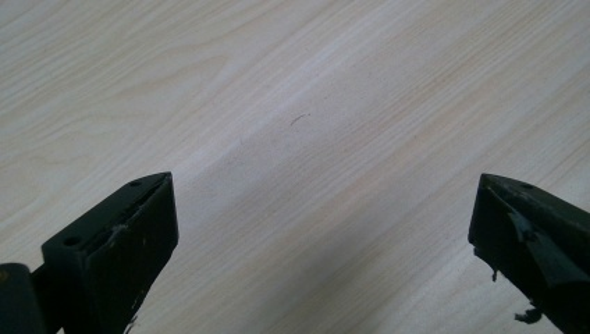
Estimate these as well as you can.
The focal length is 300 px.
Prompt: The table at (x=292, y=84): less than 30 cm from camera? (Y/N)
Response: Y

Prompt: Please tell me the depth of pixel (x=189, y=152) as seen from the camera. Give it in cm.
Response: 16.6 cm

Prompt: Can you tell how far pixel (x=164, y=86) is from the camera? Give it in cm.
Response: 17.9 cm

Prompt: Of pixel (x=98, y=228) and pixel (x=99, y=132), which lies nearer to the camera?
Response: Pixel (x=98, y=228)

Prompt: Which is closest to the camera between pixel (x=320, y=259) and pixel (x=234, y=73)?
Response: Pixel (x=320, y=259)

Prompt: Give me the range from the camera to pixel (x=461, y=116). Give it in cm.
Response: 16.1 cm

